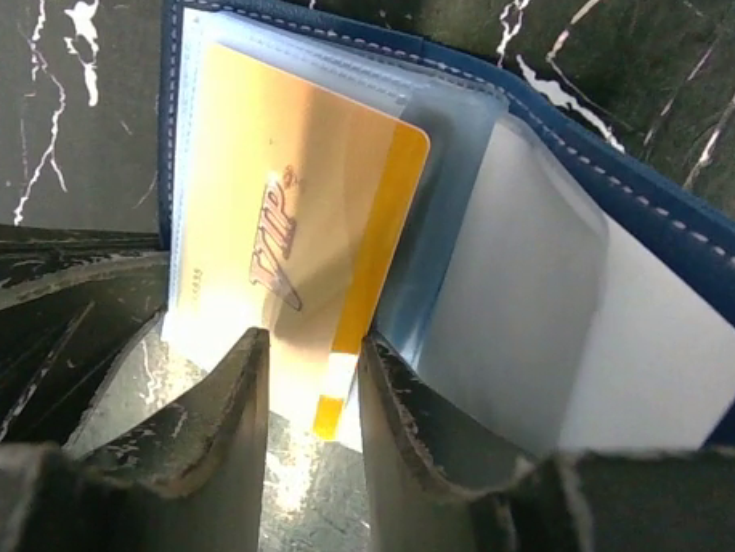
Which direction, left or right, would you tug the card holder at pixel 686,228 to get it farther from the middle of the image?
Right
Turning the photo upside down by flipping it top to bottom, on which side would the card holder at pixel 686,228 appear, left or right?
Right
